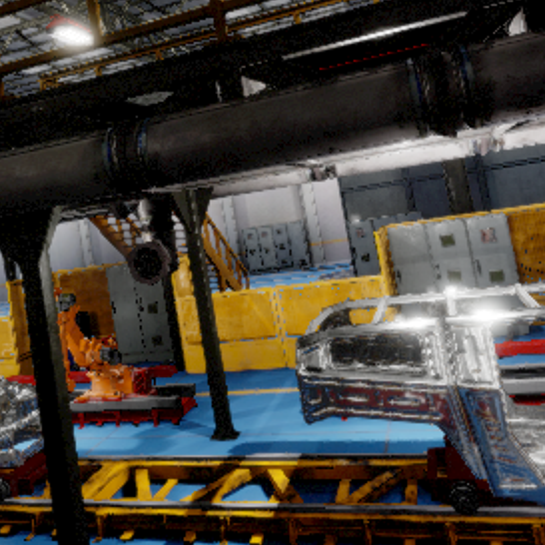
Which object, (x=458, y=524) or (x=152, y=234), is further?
(x=152, y=234)

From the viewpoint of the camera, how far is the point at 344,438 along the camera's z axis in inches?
341

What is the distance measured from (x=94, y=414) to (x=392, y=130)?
26.4ft

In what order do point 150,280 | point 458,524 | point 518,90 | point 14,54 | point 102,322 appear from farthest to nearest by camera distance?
point 14,54, point 102,322, point 150,280, point 458,524, point 518,90

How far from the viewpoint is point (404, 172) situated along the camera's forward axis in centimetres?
1993

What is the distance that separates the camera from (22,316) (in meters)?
14.2

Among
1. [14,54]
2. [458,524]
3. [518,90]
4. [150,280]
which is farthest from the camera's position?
[14,54]

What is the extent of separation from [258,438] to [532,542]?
3.87m

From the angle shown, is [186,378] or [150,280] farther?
[186,378]

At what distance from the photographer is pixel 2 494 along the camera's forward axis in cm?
702

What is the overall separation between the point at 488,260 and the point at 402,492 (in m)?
6.74

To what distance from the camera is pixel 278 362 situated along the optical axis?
12599mm

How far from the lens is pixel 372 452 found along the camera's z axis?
813 centimetres

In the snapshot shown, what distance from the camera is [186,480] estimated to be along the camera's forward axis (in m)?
7.85

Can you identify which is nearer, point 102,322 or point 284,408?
point 284,408

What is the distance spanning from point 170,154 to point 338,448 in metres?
5.30

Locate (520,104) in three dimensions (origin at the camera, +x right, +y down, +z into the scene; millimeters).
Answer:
(1319, -942, 3666)

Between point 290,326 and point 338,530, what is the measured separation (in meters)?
6.36

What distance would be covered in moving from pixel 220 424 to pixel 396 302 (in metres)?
3.30

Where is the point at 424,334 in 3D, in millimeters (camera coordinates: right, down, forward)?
(1186, 455, 5690)

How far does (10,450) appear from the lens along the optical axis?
23.5 ft

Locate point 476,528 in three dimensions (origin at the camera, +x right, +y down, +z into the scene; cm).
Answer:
(159, 203, 603)

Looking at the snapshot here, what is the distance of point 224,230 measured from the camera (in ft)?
103
